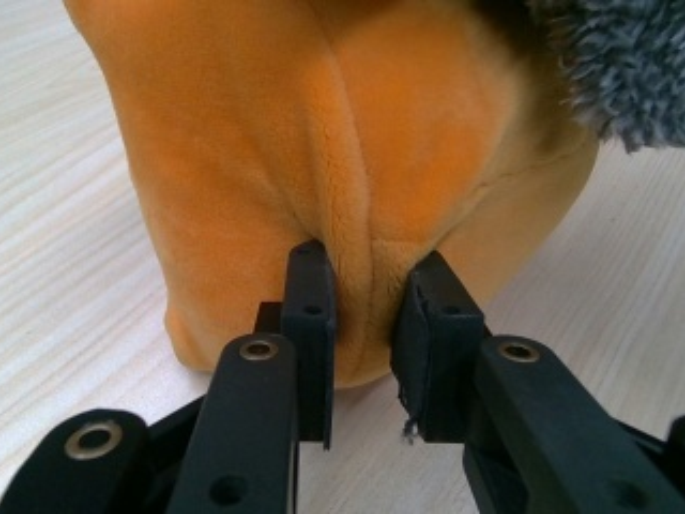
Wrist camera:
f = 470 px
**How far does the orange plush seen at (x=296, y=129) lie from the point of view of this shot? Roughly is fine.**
9 cm

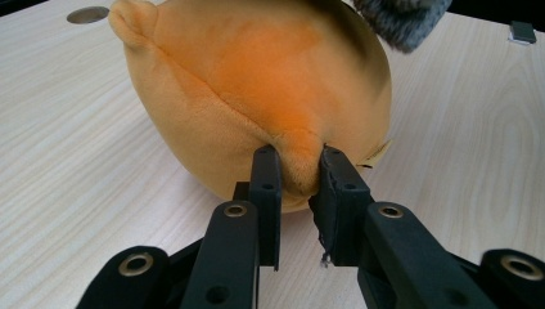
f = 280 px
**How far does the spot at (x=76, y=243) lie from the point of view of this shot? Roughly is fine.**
15 cm

